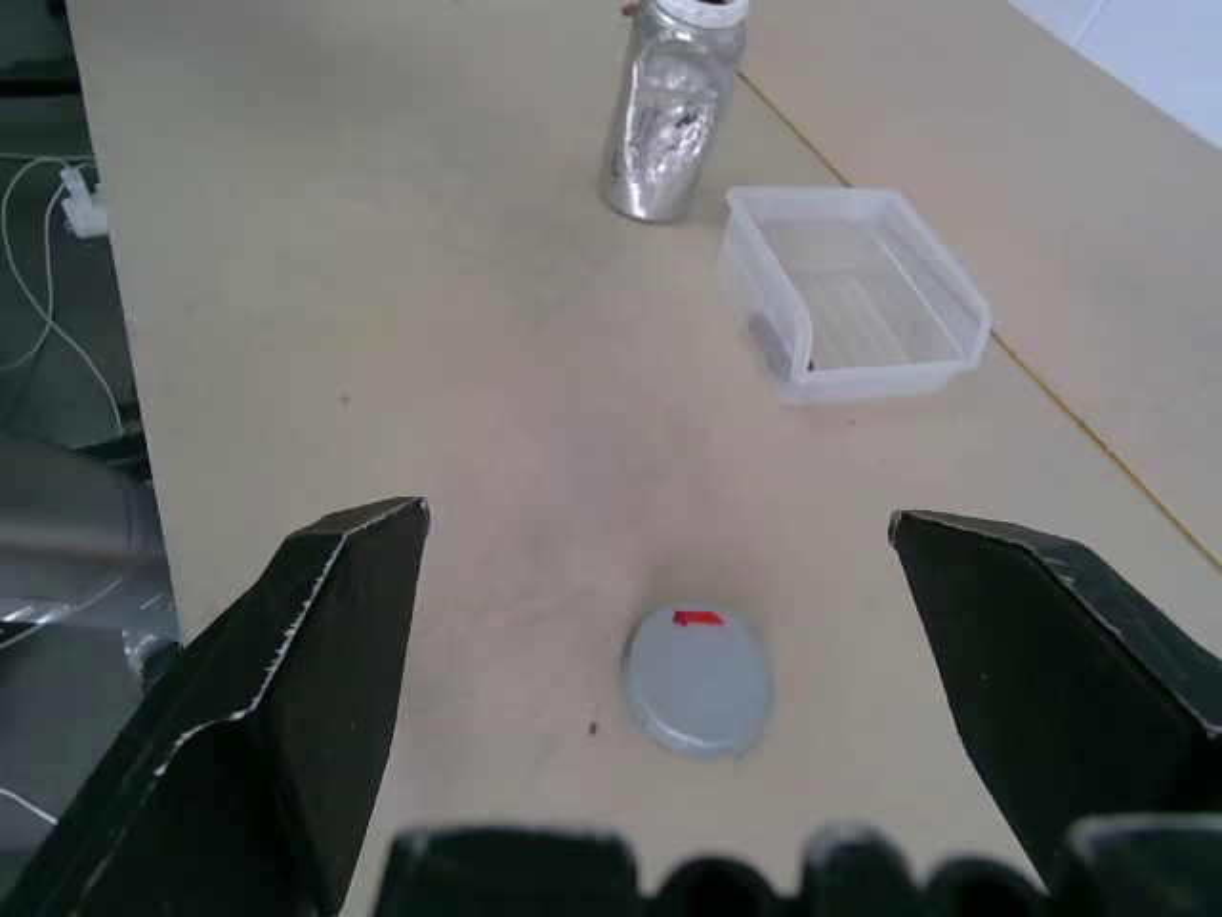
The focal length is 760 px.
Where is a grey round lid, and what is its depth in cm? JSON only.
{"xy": [697, 673], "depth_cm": 23.5}
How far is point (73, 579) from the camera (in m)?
0.43
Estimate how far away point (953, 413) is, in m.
0.35
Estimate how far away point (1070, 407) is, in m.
0.37
